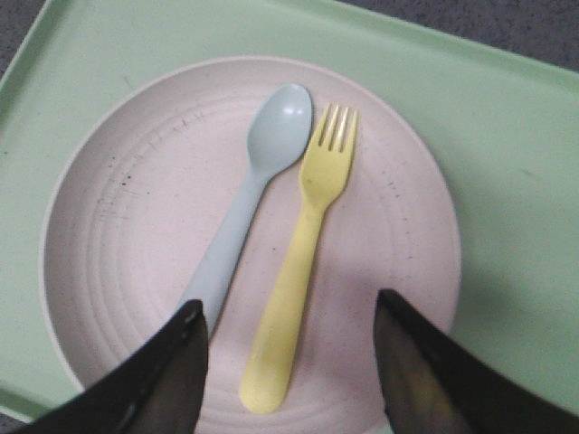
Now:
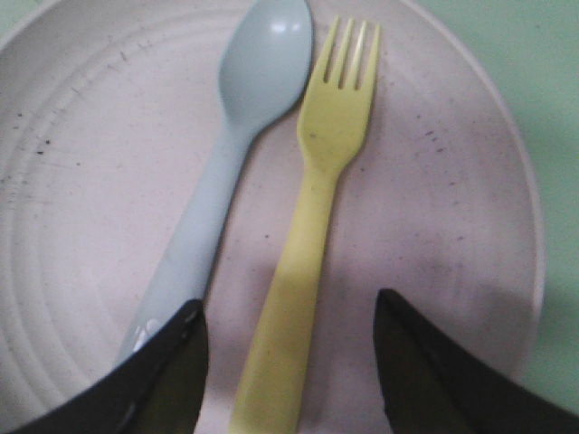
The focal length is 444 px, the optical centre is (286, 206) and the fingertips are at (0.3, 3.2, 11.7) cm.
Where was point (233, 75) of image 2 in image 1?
[257, 138]
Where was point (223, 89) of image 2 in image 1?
[250, 147]
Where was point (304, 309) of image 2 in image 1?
[298, 301]
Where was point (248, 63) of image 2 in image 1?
[268, 131]
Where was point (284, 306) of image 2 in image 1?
[284, 297]
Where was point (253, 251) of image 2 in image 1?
[264, 259]
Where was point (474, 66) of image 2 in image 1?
[418, 141]
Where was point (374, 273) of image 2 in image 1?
[349, 278]
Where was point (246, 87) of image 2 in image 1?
[265, 146]
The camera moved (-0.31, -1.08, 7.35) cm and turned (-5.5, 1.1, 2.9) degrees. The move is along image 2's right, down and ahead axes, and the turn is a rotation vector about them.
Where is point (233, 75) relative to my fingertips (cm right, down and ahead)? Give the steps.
Same point in image 1: (257, 138)
Lens distortion: small
With the camera's turn undone = (257, 138) rotated by (5.5, -1.1, -2.9) degrees = (243, 95)
Disparity in y = 95 − 75 = 20 px
Pixels from centre = 95 − 206 = -111 px
Depth = (focal length × move down − pixels from centre × move ahead) ÷ disparity = (444 × (-1.08) − (-111) × 7.35) ÷ 20 = (-479.52 − (-815.85)) ÷ 20 = 336.33 ÷ 20 = 16.8 cm
Right of the camera = (x − centre x) × depth ÷ focal length = (233 − 286) × 16.8 ÷ 444 = -2.0 cm
Down from the camera = (y − centre y) × depth ÷ focal length = (75 − 206) × 16.8 ÷ 444 = -5.0 cm
Offset = (right, down, depth) − fingertips = (-2.0, -5.0, 16.8) − (0.3, 3.2, 11.7) = (-2.3, -8.2, 5.1) cm
Between the fingers? no
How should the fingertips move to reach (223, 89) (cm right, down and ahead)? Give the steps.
Same point in image 1: (250, 147)
Lens distortion: small
With the camera's turn undone = (250, 147) rotated by (5.5, -1.1, -2.9) degrees = (237, 105)
Disparity in y = 105 − 89 = 16 px
Pixels from centre = 105 − 206 = -101 px
Depth = (focal length × move down − pixels from centre × move ahead) ÷ disparity = (444 × (-1.08) − (-101) × 7.35) ÷ 16 = (-479.52 − (-742.35)) ÷ 16 = 262.83 ÷ 16 = 16.4 cm
Right of the camera = (x − centre x) × depth ÷ focal length = (223 − 286) × 16.4 ÷ 444 = -2.3 cm
Down from the camera = (y − centre y) × depth ÷ focal length = (89 − 206) × 16.4 ÷ 444 = -4.3 cm
Offset = (right, down, depth) − fingertips = (-2.3, -4.3, 16.4) − (0.3, 3.2, 11.7) = (-2.6, -7.5, 4.7) cm
Between the fingers? no
